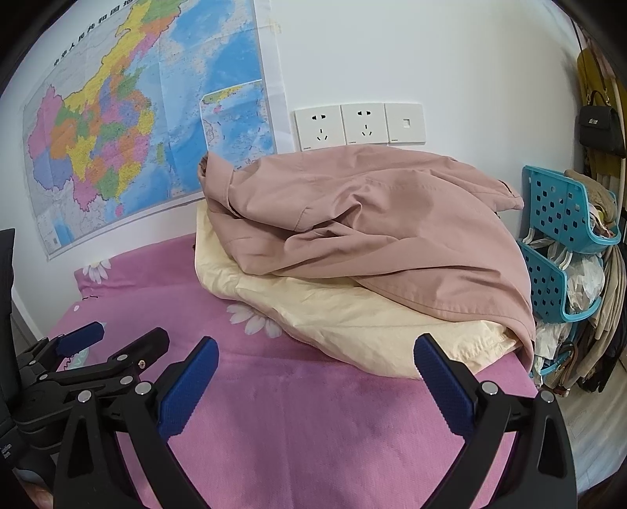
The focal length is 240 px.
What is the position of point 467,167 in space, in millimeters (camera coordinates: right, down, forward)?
(262, -173, 324)

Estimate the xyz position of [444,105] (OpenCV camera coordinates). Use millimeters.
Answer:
(281, -350, 373)

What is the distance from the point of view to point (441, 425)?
0.515 feet

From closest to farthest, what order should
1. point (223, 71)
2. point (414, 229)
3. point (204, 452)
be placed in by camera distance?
point (204, 452) → point (414, 229) → point (223, 71)

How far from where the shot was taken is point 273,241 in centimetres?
29.8

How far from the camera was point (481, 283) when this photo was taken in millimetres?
210

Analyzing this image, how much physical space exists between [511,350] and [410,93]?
47.5cm

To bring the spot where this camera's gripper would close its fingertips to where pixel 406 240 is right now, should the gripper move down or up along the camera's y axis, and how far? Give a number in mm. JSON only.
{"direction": "up", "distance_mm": 66}

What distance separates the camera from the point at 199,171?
329 millimetres

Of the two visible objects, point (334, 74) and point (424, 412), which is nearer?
point (424, 412)

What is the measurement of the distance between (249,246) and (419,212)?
0.696 feet

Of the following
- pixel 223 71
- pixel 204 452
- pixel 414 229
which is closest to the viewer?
pixel 204 452

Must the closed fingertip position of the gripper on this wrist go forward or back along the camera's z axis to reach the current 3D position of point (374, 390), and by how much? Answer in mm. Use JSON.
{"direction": "forward", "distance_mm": 77}

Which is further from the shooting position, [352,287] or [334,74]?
[334,74]

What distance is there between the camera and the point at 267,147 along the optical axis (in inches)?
15.99

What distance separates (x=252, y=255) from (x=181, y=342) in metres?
0.166

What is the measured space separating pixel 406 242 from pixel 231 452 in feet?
0.888

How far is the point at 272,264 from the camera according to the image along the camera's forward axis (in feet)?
0.945

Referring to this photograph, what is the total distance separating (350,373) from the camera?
0.228 m

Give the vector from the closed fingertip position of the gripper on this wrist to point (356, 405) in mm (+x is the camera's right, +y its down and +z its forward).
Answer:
(39, 90, 67)

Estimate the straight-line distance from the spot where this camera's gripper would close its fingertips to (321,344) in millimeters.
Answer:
101

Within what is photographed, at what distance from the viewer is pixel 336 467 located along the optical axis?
147mm

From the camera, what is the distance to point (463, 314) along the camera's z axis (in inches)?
7.93

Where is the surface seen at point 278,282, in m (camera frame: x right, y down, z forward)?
(-0.042, 0.016, 0.292)

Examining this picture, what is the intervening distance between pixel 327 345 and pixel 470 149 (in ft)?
1.760

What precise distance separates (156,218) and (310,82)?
1.455 feet

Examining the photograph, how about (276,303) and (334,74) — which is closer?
(276,303)
